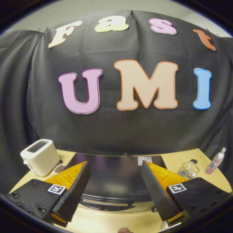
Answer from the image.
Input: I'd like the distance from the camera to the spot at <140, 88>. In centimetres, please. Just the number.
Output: 55.6
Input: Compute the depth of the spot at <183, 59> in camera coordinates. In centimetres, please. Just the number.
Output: 46.2
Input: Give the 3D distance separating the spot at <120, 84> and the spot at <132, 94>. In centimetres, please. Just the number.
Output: 9.5
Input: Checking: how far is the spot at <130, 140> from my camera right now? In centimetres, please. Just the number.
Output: 65.8
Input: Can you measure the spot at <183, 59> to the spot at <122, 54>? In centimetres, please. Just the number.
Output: 37.9
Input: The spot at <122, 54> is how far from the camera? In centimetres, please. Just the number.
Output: 50.7
